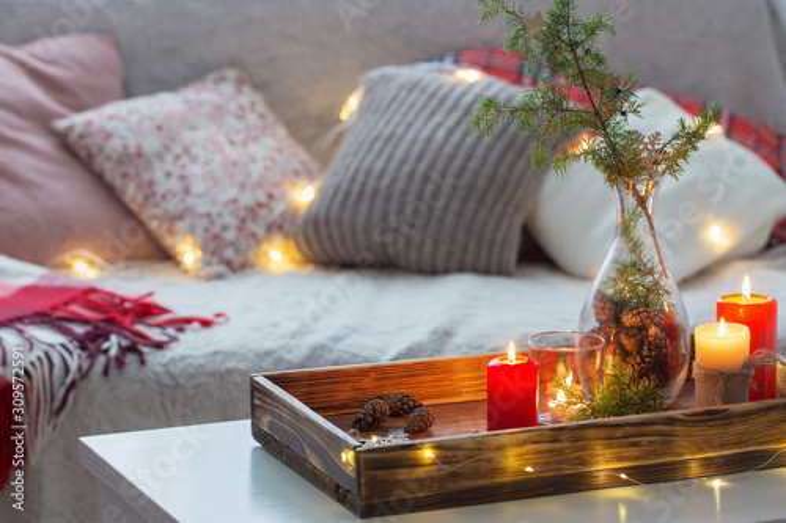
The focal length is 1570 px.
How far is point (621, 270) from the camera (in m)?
1.723
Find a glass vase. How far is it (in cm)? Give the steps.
Location: (640, 297)
Edges: (623, 186), (667, 404)
Apparent size = √((667 − 623)² + (404 − 186)²) = 222 px
Physical size ≈ 24.4 cm
Distance from the camera = focal length × physical size / apparent size = 1570 × 24.4 / 222 = 172.6 cm
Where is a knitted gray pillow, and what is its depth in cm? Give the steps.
Location: (422, 182)
Edges: (296, 242), (522, 135)
Apparent size = √((522 − 296)² + (242 − 135)²) = 250 px
Physical size ≈ 42.1 cm
Distance from the camera = focal length × physical size / apparent size = 1570 × 42.1 / 250 = 264.4 cm
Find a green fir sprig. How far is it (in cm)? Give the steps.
Location: (612, 396)
Edges: (555, 405), (662, 391)
Apparent size = √((662 − 555)² + (405 − 391)²) = 108 px
Physical size ≈ 11.6 cm
Distance from the camera = focal length × physical size / apparent size = 1570 × 11.6 / 108 = 168.6 cm
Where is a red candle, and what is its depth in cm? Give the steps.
Location: (758, 332)
Edges: (745, 277), (772, 398)
Apparent size = √((772 − 745)² + (398 − 277)²) = 124 px
Physical size ≈ 14.0 cm
Distance from the camera = focal length × physical size / apparent size = 1570 × 14.0 / 124 = 177.3 cm
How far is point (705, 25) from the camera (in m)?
2.986
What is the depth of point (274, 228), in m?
2.738
